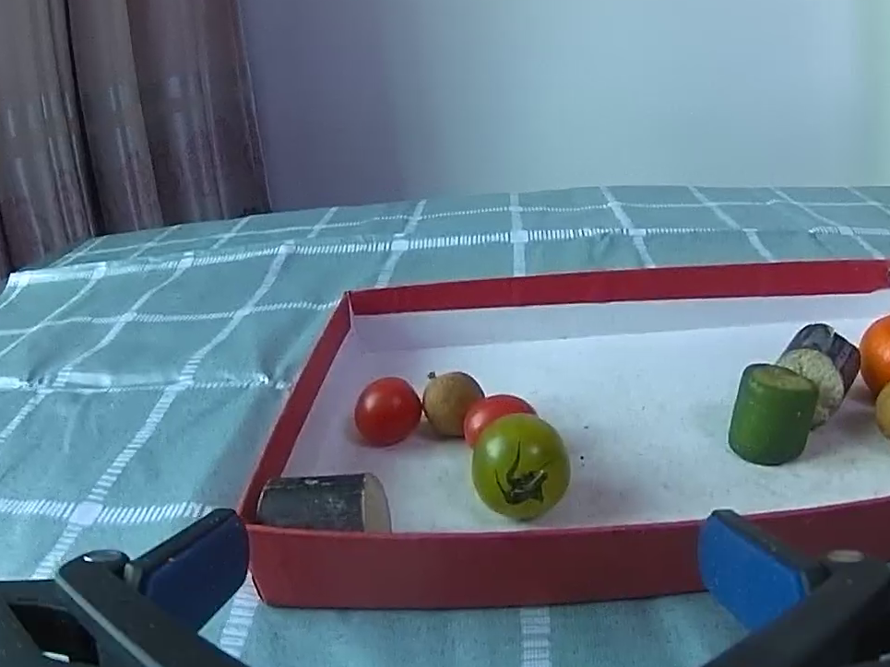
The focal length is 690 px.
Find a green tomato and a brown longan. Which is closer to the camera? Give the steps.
Green tomato: at (520, 467), depth: about 21.7 cm
Brown longan: at (450, 402), depth: about 27.1 cm
Comparison: 21.7 < 27.1
Closer: green tomato
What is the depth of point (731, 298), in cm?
35.0
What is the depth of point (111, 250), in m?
0.642
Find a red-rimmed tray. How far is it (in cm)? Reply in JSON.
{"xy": [485, 577], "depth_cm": 18.7}
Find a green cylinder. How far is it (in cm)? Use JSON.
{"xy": [769, 412], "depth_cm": 24.2}
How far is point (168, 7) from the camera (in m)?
1.055
